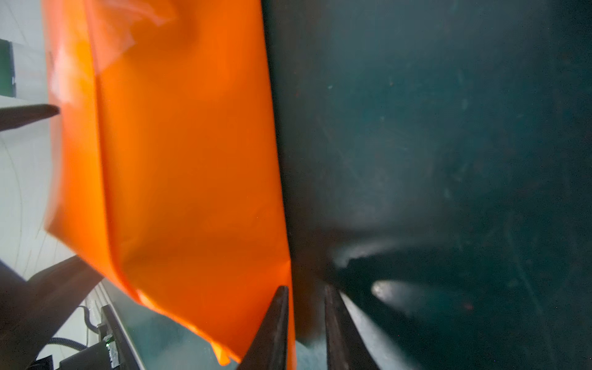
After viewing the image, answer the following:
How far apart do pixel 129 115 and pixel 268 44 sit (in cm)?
8.8

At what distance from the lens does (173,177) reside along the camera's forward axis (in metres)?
0.072

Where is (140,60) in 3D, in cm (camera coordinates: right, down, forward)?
(-5.4, -3.6, 6.8)

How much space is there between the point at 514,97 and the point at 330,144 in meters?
0.065

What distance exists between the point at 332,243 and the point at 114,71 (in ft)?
0.338

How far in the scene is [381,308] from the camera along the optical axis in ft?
0.296

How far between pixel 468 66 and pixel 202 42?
99 millimetres

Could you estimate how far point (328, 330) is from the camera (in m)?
0.081

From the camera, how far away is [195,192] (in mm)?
78

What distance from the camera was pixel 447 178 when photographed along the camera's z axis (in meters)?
0.075

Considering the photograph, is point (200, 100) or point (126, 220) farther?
point (200, 100)

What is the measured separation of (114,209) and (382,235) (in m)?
0.095

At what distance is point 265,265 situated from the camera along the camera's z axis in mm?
103

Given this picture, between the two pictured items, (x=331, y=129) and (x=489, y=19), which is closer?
(x=489, y=19)

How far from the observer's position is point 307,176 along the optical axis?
11.1 centimetres

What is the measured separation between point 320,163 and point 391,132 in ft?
0.116

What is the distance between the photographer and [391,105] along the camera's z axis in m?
0.085

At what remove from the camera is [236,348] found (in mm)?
82

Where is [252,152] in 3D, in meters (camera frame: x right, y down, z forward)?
(-0.026, -0.012, 0.101)

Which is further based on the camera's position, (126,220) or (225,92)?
(225,92)

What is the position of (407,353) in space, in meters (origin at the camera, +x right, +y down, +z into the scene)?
(0.042, 0.068, 0.085)
